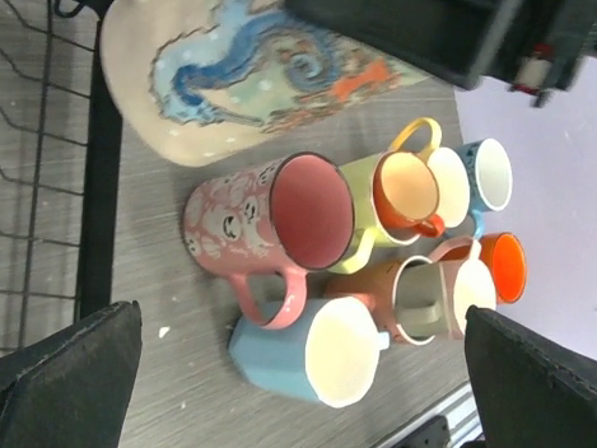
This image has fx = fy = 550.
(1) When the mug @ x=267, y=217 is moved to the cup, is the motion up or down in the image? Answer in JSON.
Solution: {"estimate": "down"}
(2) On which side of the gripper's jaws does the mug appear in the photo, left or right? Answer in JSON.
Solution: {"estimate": "left"}
